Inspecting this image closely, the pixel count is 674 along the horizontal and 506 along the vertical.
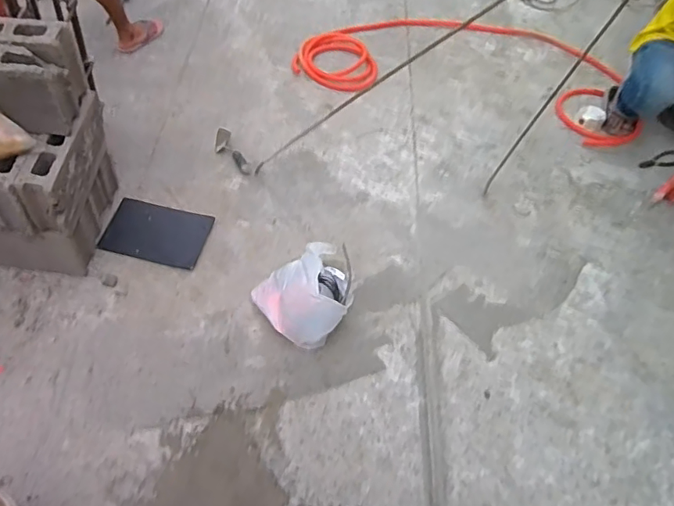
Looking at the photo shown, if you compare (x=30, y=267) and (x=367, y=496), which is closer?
(x=367, y=496)

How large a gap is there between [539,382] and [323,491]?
29.18 inches

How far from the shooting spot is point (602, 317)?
1.80 m

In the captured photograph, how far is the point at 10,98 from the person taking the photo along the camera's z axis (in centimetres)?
127.3

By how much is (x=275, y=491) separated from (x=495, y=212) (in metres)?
1.28

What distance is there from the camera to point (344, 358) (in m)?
1.56

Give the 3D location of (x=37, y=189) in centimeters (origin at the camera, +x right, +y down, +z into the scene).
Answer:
(-78.9, -16.8, 129.2)

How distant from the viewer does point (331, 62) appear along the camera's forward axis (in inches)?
96.17

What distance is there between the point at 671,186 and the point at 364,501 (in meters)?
1.69

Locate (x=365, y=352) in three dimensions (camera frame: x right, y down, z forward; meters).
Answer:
(0.083, 0.306, 1.583)

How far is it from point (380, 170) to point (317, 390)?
3.185ft

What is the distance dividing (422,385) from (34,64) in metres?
1.36

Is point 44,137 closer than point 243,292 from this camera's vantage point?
Yes

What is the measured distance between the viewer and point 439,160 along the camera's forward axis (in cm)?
217.5

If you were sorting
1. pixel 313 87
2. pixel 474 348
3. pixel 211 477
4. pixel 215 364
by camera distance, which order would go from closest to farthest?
pixel 211 477, pixel 215 364, pixel 474 348, pixel 313 87

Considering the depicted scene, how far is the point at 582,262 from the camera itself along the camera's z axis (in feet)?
6.36

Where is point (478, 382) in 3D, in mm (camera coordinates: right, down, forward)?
(414, 390, 1576)

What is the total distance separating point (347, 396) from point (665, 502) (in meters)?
0.88

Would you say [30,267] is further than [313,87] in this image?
No

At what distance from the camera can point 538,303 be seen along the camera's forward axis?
5.821 feet

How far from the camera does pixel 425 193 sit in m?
2.03

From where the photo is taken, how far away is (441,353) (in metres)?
1.61

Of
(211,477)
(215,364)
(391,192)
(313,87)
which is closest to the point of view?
(211,477)
